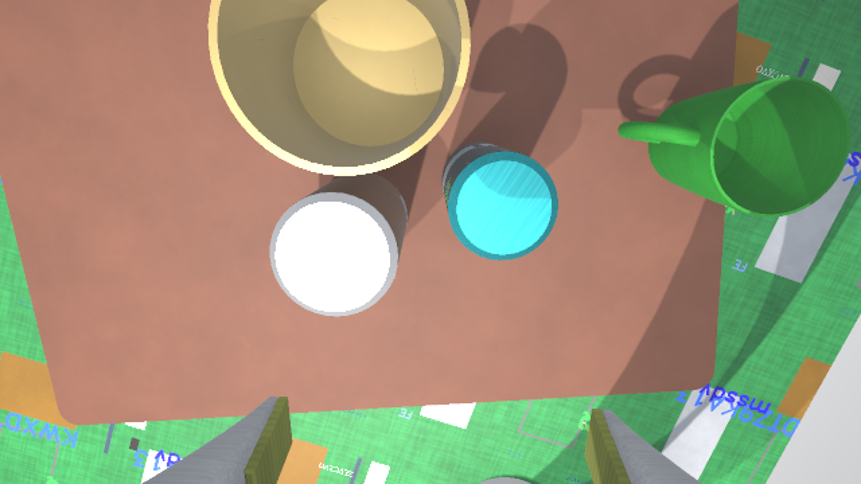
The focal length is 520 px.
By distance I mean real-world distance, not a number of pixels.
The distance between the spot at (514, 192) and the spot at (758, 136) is 20.9 cm.
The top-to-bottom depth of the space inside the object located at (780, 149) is 9.0 cm.
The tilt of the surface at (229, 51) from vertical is 0 degrees.
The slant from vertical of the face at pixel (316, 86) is 90 degrees.
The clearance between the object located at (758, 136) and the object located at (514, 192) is 6.3 cm.
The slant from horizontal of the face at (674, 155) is 86 degrees.
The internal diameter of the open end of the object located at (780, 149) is 7.1 cm.
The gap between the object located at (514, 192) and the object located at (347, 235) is 2.9 cm.
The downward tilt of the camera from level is 77 degrees.
